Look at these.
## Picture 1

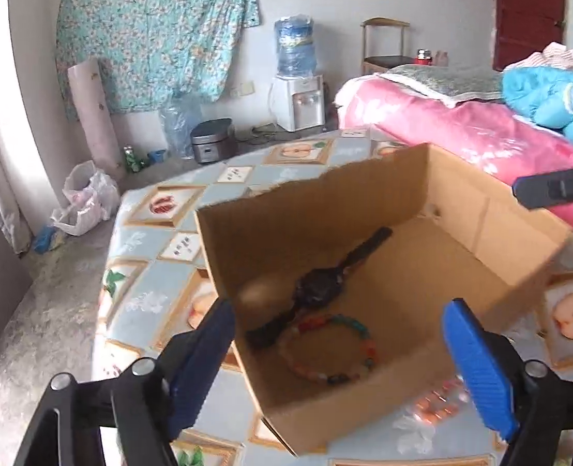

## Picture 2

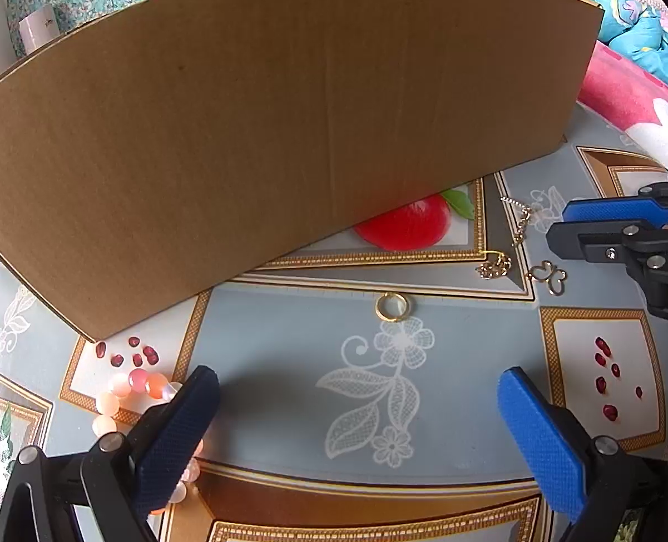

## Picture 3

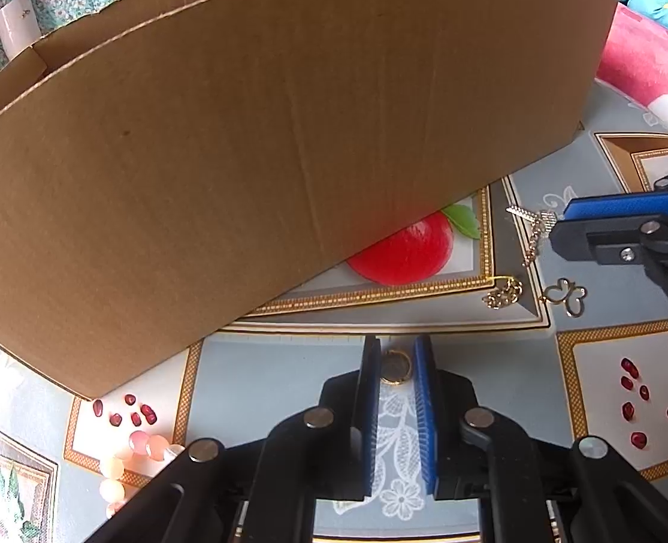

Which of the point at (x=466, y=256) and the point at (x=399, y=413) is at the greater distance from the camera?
the point at (x=466, y=256)
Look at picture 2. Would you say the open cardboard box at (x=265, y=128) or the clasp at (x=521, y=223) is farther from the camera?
the clasp
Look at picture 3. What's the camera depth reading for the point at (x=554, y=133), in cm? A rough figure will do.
roughly 16 cm
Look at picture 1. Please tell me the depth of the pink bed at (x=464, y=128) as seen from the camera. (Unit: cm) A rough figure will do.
roughly 59 cm
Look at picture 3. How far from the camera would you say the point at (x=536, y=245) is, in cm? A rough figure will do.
roughly 15 cm
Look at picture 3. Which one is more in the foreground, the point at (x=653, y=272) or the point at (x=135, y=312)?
the point at (x=653, y=272)
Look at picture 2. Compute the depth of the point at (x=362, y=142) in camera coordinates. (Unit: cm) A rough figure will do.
roughly 12 cm
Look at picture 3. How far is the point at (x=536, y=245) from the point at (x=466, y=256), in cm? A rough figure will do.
roughly 3 cm
